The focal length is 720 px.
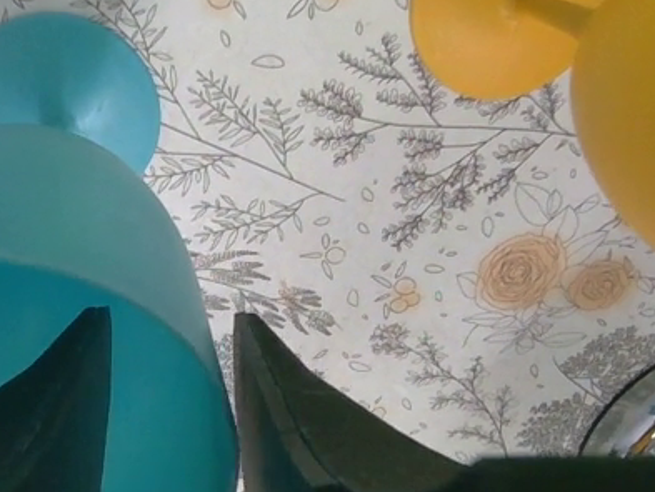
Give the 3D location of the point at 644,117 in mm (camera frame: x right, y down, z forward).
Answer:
(60, -25, 152)

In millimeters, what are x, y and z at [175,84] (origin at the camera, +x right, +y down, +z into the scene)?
(-55, -58, 251)

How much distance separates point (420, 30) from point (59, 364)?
7.85 inches

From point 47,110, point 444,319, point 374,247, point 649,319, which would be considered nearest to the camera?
point 47,110

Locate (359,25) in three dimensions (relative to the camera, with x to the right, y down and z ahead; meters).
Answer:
(0.010, -0.078, 0.259)

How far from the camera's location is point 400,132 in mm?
284

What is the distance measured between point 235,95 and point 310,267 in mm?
82

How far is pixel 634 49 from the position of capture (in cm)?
15.6

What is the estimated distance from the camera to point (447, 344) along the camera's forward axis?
1.131 feet

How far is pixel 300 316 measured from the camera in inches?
12.44

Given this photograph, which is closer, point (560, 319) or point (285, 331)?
point (285, 331)

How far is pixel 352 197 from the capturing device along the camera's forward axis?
0.293m

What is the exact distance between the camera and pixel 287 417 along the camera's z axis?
93mm

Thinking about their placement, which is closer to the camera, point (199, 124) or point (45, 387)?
point (45, 387)

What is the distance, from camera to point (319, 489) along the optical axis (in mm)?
67

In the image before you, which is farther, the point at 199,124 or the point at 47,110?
the point at 199,124

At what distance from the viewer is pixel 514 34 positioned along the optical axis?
274 mm

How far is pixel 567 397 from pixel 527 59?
0.181 m

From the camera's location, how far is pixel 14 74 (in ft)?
0.754

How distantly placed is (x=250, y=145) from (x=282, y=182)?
0.067 ft

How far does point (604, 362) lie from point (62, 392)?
32.8 cm

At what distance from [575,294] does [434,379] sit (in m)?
0.073

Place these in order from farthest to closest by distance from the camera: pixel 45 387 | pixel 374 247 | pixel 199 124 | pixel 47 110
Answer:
1. pixel 374 247
2. pixel 199 124
3. pixel 47 110
4. pixel 45 387
